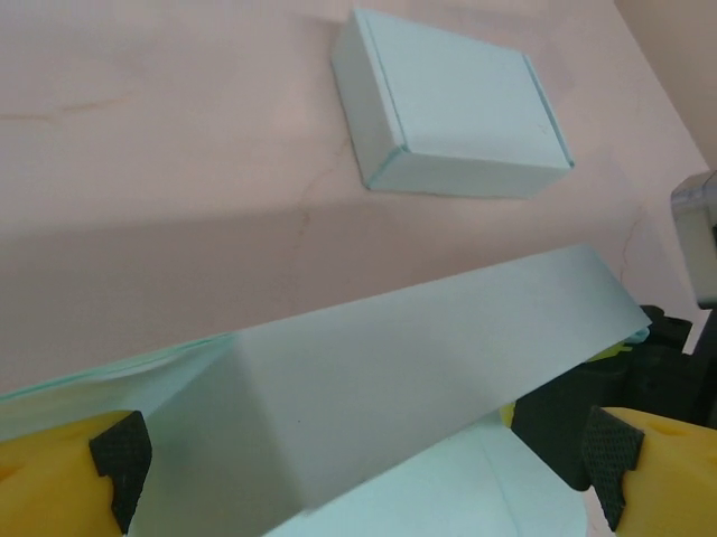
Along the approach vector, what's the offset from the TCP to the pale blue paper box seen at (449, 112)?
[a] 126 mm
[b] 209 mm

b

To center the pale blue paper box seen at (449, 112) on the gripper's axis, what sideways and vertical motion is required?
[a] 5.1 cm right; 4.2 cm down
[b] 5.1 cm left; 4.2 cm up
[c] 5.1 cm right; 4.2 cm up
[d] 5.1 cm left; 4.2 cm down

c

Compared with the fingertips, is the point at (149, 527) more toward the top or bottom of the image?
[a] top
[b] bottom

b

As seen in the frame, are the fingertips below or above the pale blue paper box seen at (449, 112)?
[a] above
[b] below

b

